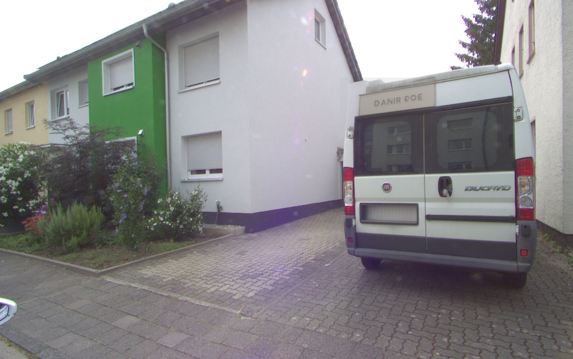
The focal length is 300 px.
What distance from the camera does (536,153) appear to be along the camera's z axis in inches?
117

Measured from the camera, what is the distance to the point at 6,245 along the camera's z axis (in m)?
7.00

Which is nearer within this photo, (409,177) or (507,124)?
(507,124)

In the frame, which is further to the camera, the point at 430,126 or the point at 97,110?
the point at 97,110

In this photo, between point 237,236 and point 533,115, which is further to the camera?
point 237,236

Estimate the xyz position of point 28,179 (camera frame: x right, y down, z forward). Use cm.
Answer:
(-704, 0, 825)

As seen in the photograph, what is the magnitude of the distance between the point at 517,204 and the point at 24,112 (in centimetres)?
1980

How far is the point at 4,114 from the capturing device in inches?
645

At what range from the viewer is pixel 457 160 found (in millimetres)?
3309

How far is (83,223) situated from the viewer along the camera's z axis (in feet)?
21.1

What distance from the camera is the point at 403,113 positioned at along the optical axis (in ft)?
12.1

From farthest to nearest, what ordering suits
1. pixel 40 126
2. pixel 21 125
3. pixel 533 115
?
pixel 21 125, pixel 40 126, pixel 533 115

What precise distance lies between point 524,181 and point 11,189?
1079cm

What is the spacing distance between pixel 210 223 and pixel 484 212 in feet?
23.0

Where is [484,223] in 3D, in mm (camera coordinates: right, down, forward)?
(2079, 447, 3192)

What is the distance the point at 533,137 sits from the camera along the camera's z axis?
2993mm

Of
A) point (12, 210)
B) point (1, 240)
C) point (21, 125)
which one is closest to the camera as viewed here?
point (1, 240)

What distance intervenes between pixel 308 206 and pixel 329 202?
6.24 ft

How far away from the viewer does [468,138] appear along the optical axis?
3.28 meters

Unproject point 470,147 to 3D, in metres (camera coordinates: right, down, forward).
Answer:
(1.97, -0.33, 3.27)

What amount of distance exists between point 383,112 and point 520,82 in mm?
1365

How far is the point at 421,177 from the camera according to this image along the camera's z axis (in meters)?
3.53

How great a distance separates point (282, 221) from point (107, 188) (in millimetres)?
5094
